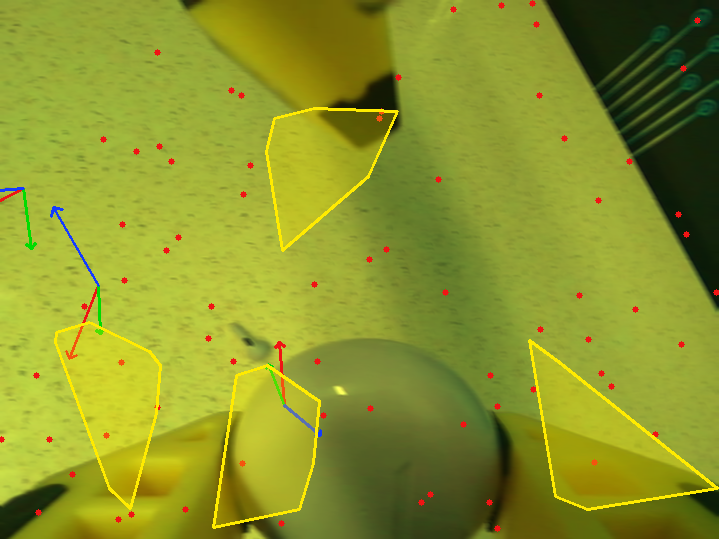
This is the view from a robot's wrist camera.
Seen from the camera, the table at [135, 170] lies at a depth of 33.1 cm.
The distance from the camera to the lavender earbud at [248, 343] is 30.7 cm.
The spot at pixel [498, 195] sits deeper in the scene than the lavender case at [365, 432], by 39.0 cm.
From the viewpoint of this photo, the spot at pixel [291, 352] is 32.4 cm away.
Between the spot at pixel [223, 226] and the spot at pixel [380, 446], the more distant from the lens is the spot at pixel [223, 226].
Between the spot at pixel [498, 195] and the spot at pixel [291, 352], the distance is 27.4 cm.
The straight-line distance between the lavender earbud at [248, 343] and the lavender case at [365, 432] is 25.3 cm.
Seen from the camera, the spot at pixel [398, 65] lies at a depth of 47.4 cm.
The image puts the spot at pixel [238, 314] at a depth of 32.0 cm.
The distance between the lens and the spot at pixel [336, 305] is 35.0 cm.
